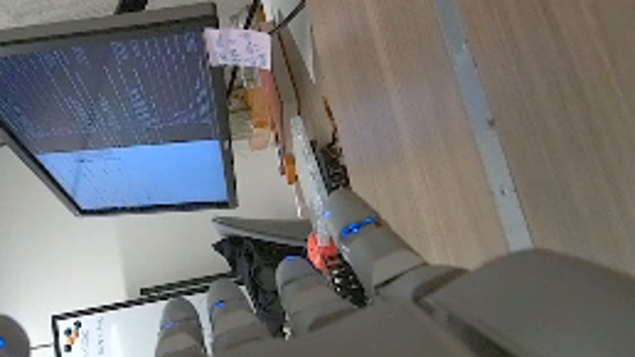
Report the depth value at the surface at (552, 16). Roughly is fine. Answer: approximately 8 inches
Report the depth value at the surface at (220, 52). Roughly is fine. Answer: approximately 26 inches
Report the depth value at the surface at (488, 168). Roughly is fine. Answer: approximately 10 inches
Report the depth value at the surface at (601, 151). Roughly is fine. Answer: approximately 7 inches
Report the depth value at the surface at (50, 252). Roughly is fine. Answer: approximately 83 inches
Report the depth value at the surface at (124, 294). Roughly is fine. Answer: approximately 83 inches
